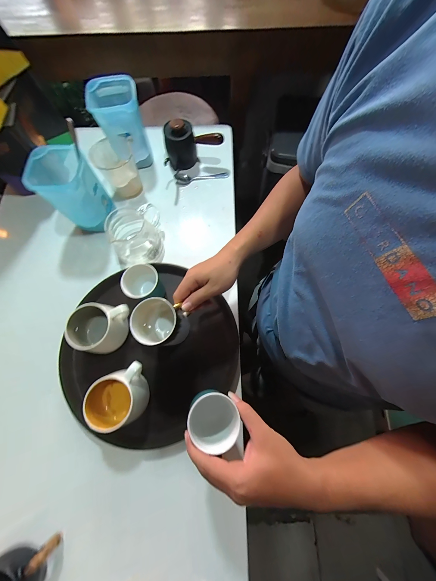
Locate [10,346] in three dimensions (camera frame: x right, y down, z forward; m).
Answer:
(-0.477, 0.129, 0.490)

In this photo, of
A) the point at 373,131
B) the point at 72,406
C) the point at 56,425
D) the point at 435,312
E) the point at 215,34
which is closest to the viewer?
the point at 435,312

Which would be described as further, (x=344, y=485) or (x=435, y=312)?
(x=344, y=485)

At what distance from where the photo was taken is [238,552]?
396mm

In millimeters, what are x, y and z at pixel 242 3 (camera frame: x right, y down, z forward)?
(62, -726, 537)

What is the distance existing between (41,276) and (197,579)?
67.1 centimetres

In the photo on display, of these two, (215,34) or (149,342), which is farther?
(215,34)

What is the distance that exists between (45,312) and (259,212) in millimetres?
548

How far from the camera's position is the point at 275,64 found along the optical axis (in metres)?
0.57

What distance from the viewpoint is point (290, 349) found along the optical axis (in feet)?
1.08

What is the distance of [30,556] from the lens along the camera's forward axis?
31.7cm

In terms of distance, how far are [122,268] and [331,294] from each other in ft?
1.43

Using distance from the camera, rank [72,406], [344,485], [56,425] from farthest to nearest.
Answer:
1. [56,425]
2. [72,406]
3. [344,485]

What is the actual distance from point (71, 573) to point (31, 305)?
0.51 metres

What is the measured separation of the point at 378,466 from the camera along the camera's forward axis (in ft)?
0.79

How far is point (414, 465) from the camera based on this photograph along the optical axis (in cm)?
23.1

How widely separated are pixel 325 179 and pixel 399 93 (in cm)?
7.7

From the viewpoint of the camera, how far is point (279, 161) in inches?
28.91

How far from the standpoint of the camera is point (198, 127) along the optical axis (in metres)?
0.58

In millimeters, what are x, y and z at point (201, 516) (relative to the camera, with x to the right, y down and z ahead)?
(-35, 473, 445)

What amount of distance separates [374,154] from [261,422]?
298 millimetres

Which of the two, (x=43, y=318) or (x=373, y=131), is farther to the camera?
(x=43, y=318)

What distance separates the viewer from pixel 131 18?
1.525 feet
